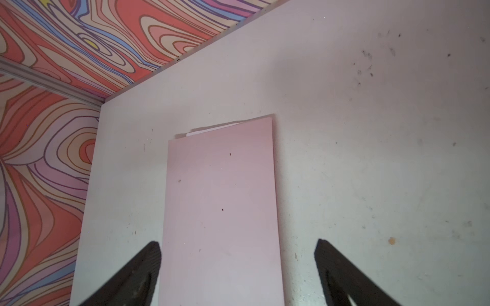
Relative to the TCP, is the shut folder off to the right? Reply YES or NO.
NO.
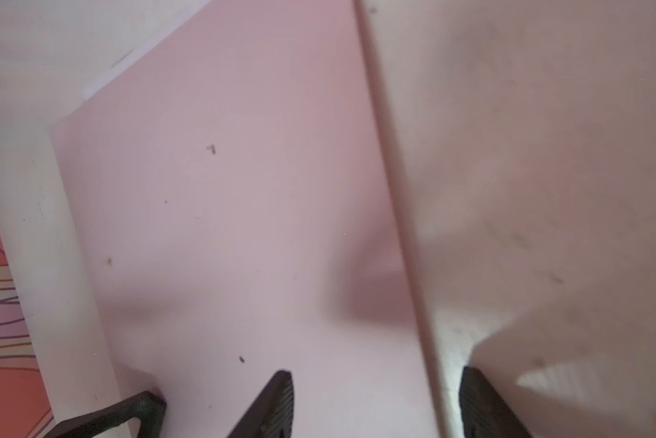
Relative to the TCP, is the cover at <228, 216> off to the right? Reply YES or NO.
NO.
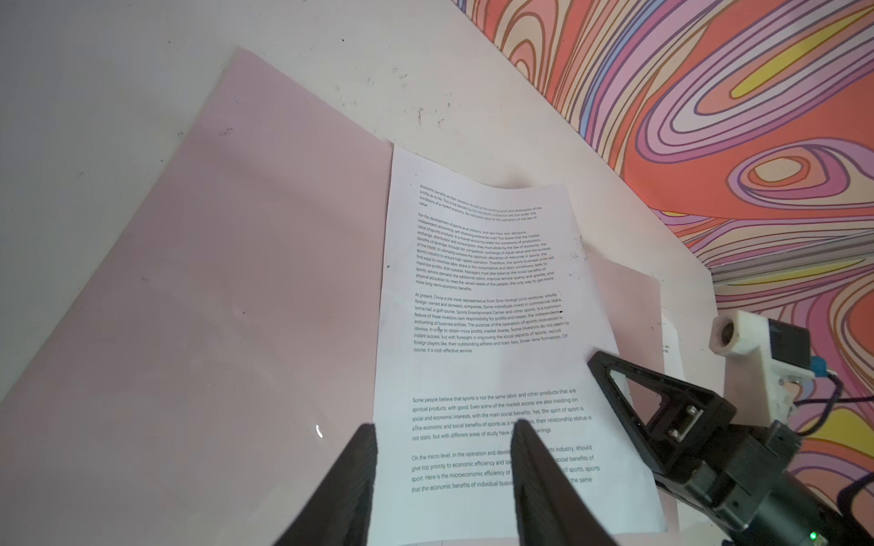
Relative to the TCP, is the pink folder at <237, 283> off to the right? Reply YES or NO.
NO.
